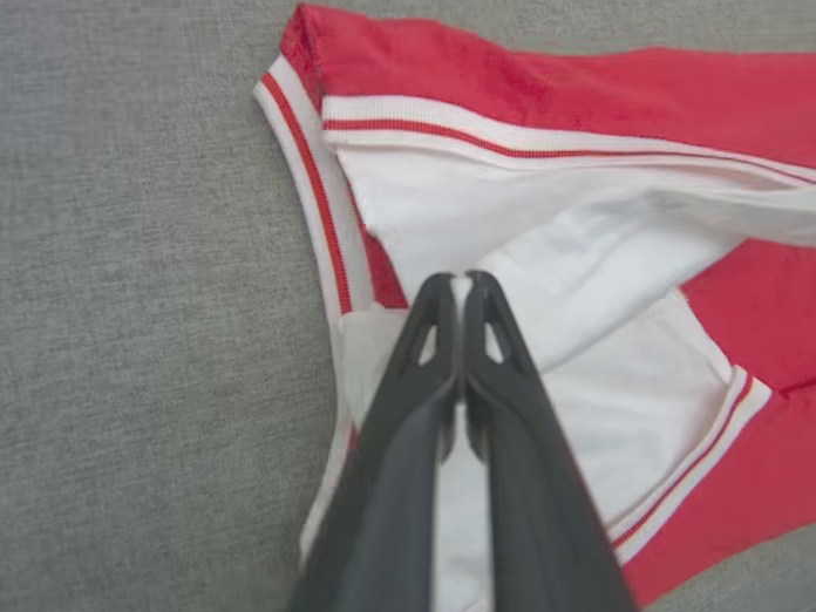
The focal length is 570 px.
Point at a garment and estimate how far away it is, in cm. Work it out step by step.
Position in the image: (766, 348)
Opposite edges: (708, 565), (724, 54)
Apparent size = √((724 - 708)² + (565 - 54)²) = 511 px
Real size ≈ 19.6 cm
Distance = focal length · real size / apparent size = 570 · 19.6 / 511 = 21.9 cm
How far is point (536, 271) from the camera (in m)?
0.166
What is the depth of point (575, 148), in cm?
19.4
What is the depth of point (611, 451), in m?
0.183
